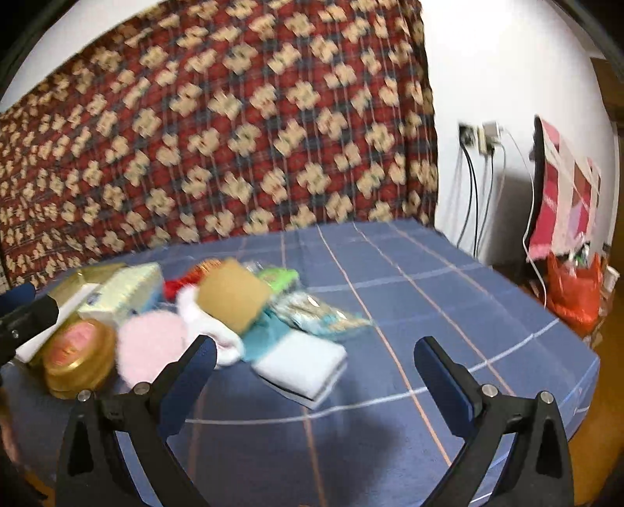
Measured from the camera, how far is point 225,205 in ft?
1.766

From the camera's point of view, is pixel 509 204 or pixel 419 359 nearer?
pixel 419 359

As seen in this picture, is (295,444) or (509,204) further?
(509,204)

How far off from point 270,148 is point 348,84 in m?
0.249

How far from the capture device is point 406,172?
571 mm

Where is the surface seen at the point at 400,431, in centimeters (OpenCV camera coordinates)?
(6.3, 12.1, 14.0)

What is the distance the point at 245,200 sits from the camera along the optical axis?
1.787 ft

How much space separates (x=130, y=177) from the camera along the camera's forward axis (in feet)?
1.398

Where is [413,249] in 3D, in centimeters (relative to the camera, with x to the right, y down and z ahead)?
(18.8, -3.6, 43.2)

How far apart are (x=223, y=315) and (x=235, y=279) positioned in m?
0.037

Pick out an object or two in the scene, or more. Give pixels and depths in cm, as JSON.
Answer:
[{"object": "tan round sponge", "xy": [232, 298], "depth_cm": 21.9}]

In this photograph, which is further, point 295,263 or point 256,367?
point 295,263

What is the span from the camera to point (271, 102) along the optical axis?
17.36 inches

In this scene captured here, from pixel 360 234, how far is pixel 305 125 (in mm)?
287

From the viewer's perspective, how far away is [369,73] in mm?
433

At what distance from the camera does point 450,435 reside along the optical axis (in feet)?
0.415

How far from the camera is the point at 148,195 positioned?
0.464 m
